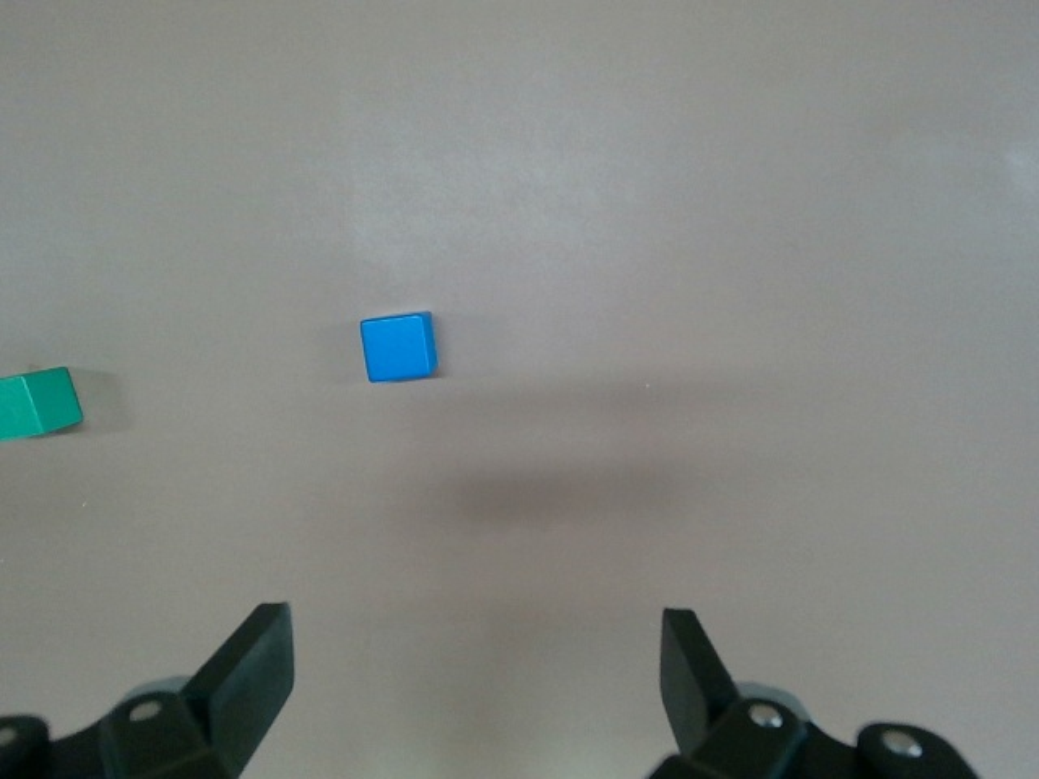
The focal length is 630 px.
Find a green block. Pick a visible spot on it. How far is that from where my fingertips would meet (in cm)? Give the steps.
Where the fingertips would meet: pixel (482, 620), depth: about 16.4 cm
Green block: pixel (38, 401), depth: about 50.8 cm
Forward = object depth - fingertip depth = 50.8 - 16.4 = 34.4 cm
Right of the fingertips: about -38.6 cm
Down from the fingertips: about -5.2 cm
Total distance = sqrt(forward^2 + right^2 + down^2) = sqrt(34.4^2 + (-38.6)^2 + (-5.2)^2) = 52.0 cm
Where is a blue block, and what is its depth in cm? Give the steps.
Position in the image: (398, 341)
Edge pixels: (365, 352), (434, 343)
Span in the image = sqrt((434 - 365)^2 + (352 - 343)^2) = 70 px
Physical span: about 5.5 cm
Distance from the camera = focal length * physical span / span in the image = 630 * 5.5 / 70 = 49.5 cm
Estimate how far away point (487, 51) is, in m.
0.500
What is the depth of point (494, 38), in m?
0.498
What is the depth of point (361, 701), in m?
0.602
